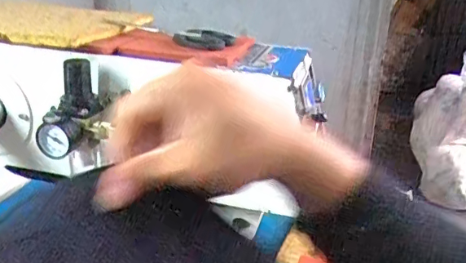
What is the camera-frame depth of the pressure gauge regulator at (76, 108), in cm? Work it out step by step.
Edges: (89, 60), (50, 158)
True size across the line of sight ≈ 11.4 cm
Apparent size = sqrt((89 - 50)^2 + (158 - 60)^2) = 105 px
Focal length ≈ 490 px
Depth = focal length * true size / apparent size = 490 * 11.4 / 105 = 53.2 cm
